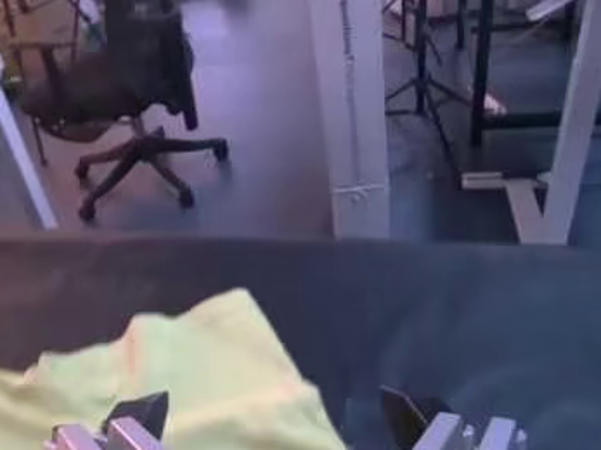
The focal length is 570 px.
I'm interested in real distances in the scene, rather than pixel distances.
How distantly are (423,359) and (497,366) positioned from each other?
4.3 cm

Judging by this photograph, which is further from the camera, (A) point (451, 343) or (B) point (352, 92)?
(B) point (352, 92)

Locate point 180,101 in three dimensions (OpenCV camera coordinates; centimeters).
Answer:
(-40.9, -41.8, 194.5)

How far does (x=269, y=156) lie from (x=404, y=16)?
52.48 inches

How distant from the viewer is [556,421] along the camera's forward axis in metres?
0.32

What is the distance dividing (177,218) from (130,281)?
159.9 centimetres

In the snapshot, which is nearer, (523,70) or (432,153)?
(432,153)

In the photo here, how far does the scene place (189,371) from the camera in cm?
36.5

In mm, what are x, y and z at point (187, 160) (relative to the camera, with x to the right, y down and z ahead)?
(-475, -269, 2385)

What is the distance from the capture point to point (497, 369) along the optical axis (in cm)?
34.7

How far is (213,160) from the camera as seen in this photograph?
2.36 m

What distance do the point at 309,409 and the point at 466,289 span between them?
14.7 centimetres

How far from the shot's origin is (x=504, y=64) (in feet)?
8.92

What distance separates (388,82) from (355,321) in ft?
8.33

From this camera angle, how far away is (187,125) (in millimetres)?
1998

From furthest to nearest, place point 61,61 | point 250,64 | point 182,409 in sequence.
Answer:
point 250,64 → point 61,61 → point 182,409

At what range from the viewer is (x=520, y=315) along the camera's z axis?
38.2cm

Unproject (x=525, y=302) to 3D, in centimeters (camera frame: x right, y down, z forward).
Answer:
(14.9, 5.2, 39.1)

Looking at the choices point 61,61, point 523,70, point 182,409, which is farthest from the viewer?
point 523,70

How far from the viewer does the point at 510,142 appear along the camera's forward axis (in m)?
2.12

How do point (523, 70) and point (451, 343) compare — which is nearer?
point (451, 343)

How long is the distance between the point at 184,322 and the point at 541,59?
2.69m

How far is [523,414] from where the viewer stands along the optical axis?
0.32 m
